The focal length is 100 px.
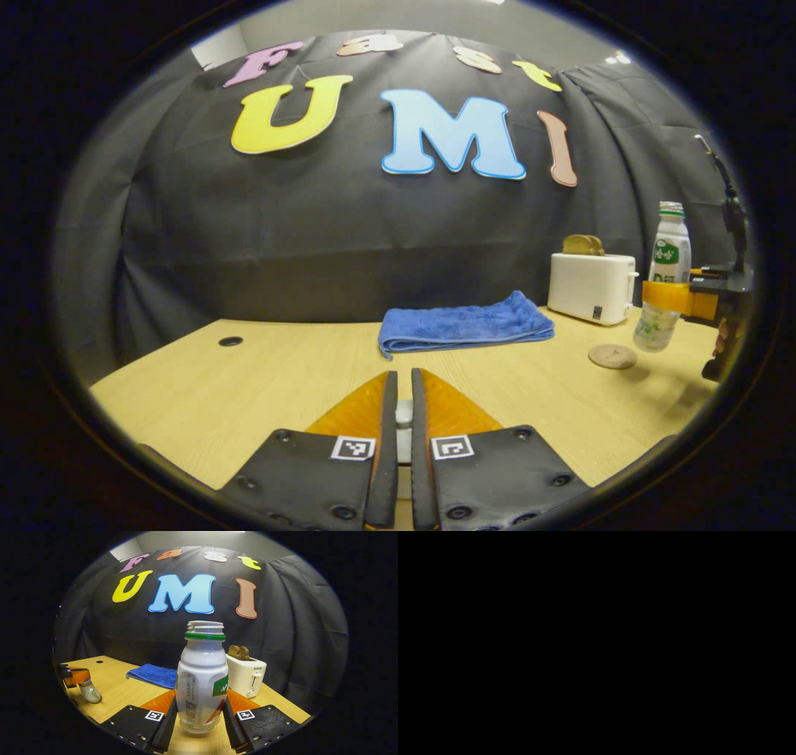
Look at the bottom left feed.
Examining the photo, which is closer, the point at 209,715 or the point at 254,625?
the point at 209,715

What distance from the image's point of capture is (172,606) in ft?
1.453

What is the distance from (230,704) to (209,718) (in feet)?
0.107

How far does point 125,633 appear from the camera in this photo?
1.528 ft

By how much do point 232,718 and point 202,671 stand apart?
5.9 centimetres

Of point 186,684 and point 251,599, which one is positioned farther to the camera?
point 251,599

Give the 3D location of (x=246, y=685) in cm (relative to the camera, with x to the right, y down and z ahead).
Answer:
(15.0, 14.7, 26.7)

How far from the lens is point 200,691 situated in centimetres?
7.4

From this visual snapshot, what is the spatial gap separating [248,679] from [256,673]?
3.3 cm

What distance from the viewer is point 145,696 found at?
0.254m

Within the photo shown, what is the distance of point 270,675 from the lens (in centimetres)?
46.6

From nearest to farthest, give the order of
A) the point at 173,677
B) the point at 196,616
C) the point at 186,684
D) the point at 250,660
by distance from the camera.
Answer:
the point at 186,684 → the point at 250,660 → the point at 173,677 → the point at 196,616

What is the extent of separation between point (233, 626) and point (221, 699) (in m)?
0.464

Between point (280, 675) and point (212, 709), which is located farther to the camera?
point (280, 675)

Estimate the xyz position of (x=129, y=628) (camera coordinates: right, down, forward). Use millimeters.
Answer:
(-402, -113, 460)

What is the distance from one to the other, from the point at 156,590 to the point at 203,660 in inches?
22.27

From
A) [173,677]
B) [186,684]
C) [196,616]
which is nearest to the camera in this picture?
[186,684]

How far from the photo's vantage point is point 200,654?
0.258 feet

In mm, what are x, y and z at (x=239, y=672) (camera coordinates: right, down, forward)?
(123, 95, 276)

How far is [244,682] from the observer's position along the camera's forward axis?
26.7 cm

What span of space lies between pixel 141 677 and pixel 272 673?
2.284ft

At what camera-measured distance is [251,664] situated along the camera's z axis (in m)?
0.265

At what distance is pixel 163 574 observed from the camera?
43.3 cm
